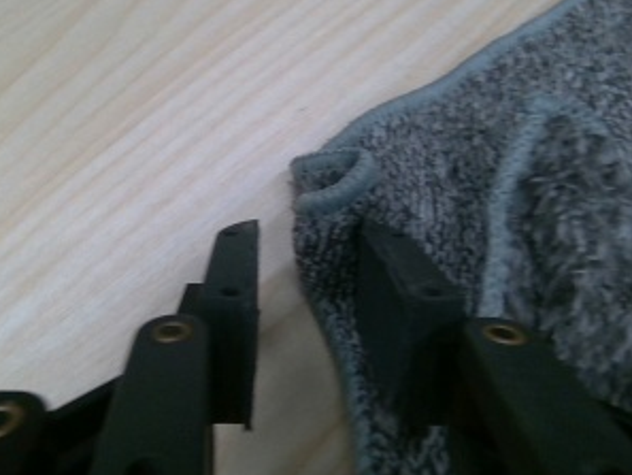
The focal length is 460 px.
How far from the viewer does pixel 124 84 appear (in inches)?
5.40

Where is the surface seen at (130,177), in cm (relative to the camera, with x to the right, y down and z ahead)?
(-5.3, -1.7, 12.7)

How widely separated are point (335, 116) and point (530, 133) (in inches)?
2.02

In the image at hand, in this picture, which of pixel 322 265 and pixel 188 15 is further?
pixel 188 15

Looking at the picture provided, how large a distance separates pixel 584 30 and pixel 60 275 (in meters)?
0.158

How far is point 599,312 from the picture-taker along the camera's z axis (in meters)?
0.098

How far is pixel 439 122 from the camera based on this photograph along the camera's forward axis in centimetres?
11.9

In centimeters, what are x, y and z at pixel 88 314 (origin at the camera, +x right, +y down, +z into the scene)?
(-5.9, 2.0, 11.4)

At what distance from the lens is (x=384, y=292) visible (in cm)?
8.3

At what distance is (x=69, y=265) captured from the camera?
0.385 ft

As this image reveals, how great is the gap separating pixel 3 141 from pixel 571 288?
0.154 meters

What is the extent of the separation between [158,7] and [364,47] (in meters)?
0.069

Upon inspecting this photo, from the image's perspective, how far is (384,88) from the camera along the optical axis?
0.460 ft

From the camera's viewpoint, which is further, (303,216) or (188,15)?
(188,15)

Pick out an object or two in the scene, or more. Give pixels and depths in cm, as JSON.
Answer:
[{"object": "grey towel", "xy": [564, 197], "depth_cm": 10.7}]

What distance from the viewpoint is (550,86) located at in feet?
0.409

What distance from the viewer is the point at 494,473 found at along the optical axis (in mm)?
63

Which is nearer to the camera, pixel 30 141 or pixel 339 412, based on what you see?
pixel 339 412
